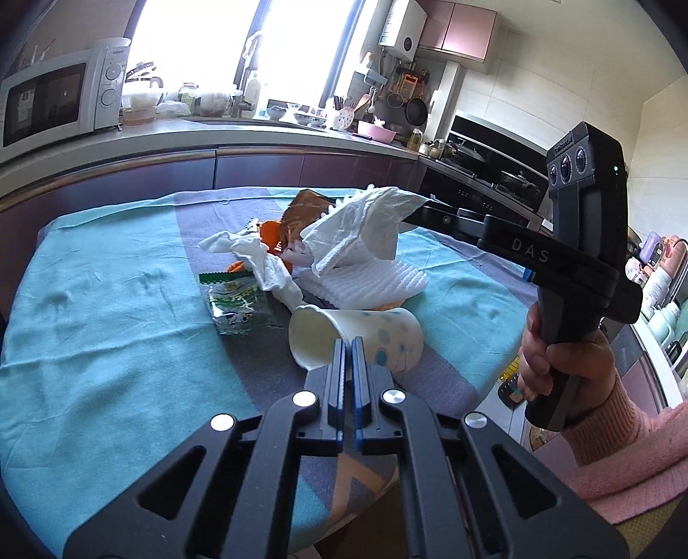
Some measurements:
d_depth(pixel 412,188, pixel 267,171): 3 ft
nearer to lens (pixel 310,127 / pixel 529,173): pixel 310,127
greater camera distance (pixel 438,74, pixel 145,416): pixel 438,74
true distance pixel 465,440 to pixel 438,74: 8 ft
